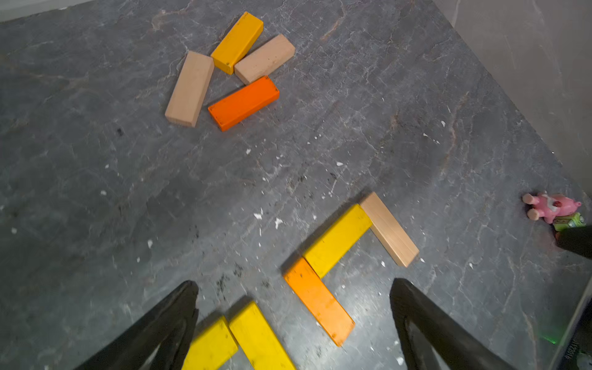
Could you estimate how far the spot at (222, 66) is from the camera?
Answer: roughly 274 mm
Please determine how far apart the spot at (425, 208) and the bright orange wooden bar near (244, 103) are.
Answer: roughly 285 mm
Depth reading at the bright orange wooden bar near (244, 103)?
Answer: roughly 260 mm
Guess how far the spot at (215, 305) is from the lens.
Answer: roughly 209 mm
